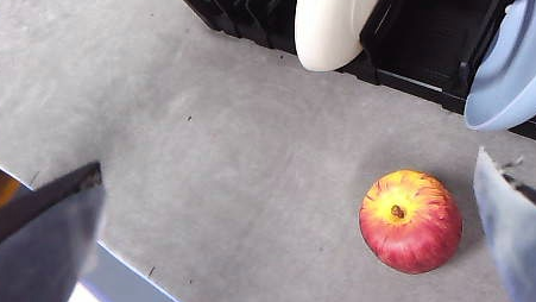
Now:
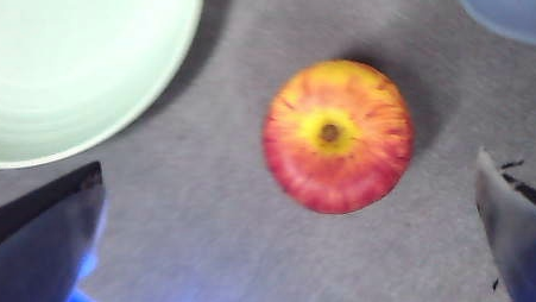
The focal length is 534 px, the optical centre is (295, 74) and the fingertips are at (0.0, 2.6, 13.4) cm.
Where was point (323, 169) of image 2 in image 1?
[395, 232]
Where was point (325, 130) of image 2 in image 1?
[393, 209]
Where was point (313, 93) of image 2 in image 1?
[383, 188]
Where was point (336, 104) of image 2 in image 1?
[397, 192]
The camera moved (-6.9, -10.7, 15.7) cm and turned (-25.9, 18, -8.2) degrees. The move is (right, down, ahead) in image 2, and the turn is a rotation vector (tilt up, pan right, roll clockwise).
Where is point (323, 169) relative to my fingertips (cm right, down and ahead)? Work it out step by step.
In image 1: (395, 232)
Lens distortion: small
Corrected for the turn = (395, 232) rotated by (25.9, -18, 8.2) degrees = (217, -16)
Shift in y = -16 - 169 = -185 px
Pixels from centre = -16 - 74 = -90 px
Depth = (focal length · move down - pixels from centre · move ahead) / shift = (534 · (-10.7) - (-90) · 15.7) / (-185) = (-5713.8 - (-1413)) / (-185) = -4300.8 / (-185) = 23.2 cm
Right of the camera = (x - centre x) · depth / focal length = (323 - 295) · 23.2 / 534 = 1.2 cm
Down from the camera = (y - centre y) · depth / focal length = (169 - 74) · 23.2 / 534 = 4.1 cm
From the fingertips = (right, down, depth) - fingertips = (1.2, 4.1, 23.2) - (0.0, 2.6, 13.4) = (1.2, 1.5, 9.8) cm
Would closing now pinch that exact spot? no
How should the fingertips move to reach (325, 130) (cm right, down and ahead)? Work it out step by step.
In image 1: (393, 209)
Lens distortion: small
Corrected for the turn = (393, 209) rotated by (25.9, -18, 8.2) degrees = (219, -38)
Shift in y = -38 - 130 = -168 px
Pixels from centre = -38 - 74 = -112 px
Depth = (focal length · move down - pixels from centre · move ahead) / shift = (534 · (-10.7) - (-112) · 15.7) / (-168) = (-5713.8 - (-1758.4)) / (-168) = -3955.4 / (-168) = 23.5 cm
Right of the camera = (x - centre x) · depth / focal length = (325 - 295) · 23.5 / 534 = 1.3 cm
Down from the camera = (y - centre y) · depth / focal length = (130 - 74) · 23.5 / 534 = 2.5 cm
From the fingertips = (right, down, depth) - fingertips = (1.3, 2.5, 23.5) - (0.0, 2.6, 13.4) = (1.3, -0.1, 10.1) cm
Would closing now pinch that exact spot? no
